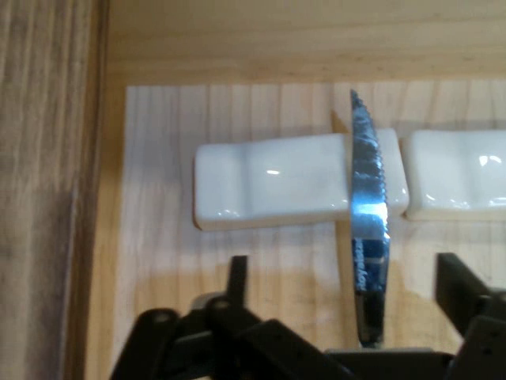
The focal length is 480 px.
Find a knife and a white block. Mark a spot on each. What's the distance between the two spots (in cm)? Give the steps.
Knife: at (369, 226), depth ≈ 22.6 cm
White block: at (455, 169), depth ≈ 23.3 cm
Gap across the image ≈ 5.1 cm
Depth gap = 23.3 − 22.6 = 0.7 cm
Straight-line distance = √(gap across the image² + depth gap²) = √(5.1² + 0.7²) = 5.1 cm
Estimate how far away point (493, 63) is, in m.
0.244
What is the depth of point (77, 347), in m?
0.147
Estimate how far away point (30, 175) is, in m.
0.150
